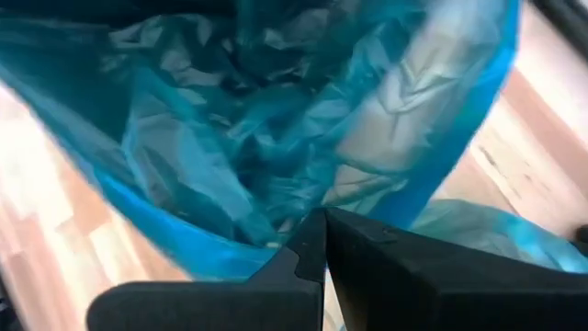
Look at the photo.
Q1. Tell me the distance from the viewpoint to point (535, 194). Measure in centimeters. Reply in plain English.
A1. 29.4cm.

Q2. Which is nearer to us in this shot, point (563, 205) or point (364, 262)? Reply in plain English.
A2. Should be point (364, 262).

Q3. How far off is point (41, 271) from point (563, 205) (centimeters)? Reply in plain English.
A3. approx 62.4cm

Q4. For this image, is the camera closer to point (377, 291) or not, when compared with point (57, 185)? True or false?
A4. true

Q5. Need to know the nearer one: point (41, 271) or point (518, 98). Reply in plain English.
A5. Should be point (518, 98).

